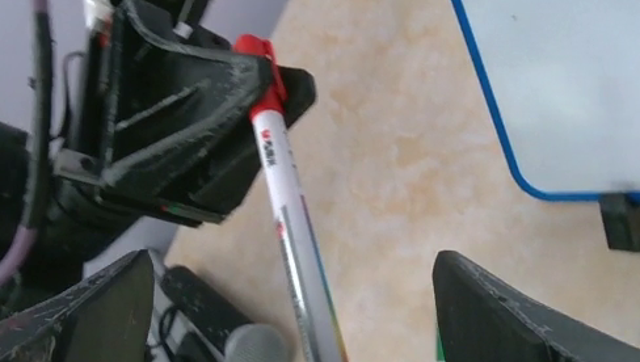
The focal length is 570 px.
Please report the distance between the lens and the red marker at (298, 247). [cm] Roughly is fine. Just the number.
16

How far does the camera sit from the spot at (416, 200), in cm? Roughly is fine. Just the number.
43

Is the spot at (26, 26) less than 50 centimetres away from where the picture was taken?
no

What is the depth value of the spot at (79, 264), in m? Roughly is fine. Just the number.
0.33

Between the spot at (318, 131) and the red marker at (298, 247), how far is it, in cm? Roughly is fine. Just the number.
41

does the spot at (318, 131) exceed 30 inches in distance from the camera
no

